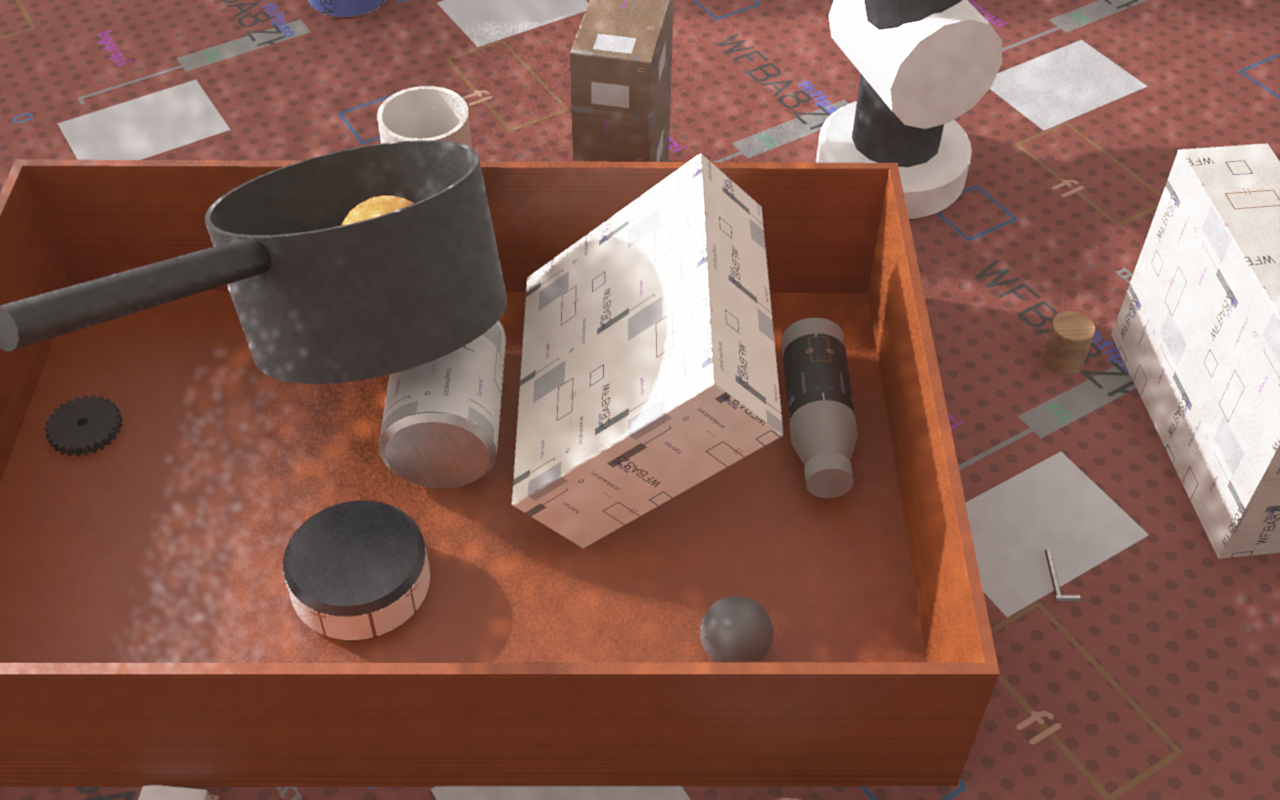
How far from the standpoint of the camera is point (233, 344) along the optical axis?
1.016 meters

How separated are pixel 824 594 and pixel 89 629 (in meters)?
0.445

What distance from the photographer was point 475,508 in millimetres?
920

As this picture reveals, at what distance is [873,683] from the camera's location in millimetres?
714

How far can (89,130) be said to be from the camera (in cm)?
118.3

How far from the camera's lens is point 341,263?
0.810 m

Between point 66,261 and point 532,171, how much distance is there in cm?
35.0

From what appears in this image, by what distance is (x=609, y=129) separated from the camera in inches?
40.60

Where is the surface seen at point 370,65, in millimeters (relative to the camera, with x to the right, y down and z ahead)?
(-236, -293, 1247)

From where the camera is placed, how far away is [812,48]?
1271 millimetres

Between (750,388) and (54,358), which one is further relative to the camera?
(54,358)

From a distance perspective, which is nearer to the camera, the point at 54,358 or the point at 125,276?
the point at 125,276

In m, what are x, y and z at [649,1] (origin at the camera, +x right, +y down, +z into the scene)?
(0.007, -0.288, 1.032)

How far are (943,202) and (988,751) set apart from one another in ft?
1.533

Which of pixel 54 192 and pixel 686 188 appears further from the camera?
pixel 54 192

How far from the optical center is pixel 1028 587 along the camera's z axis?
88.7 cm

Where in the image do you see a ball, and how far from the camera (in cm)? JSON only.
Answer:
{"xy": [736, 631], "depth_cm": 81.4}

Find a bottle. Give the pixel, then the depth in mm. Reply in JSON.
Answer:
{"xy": [820, 404], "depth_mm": 926}

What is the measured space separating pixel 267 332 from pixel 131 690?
231 millimetres
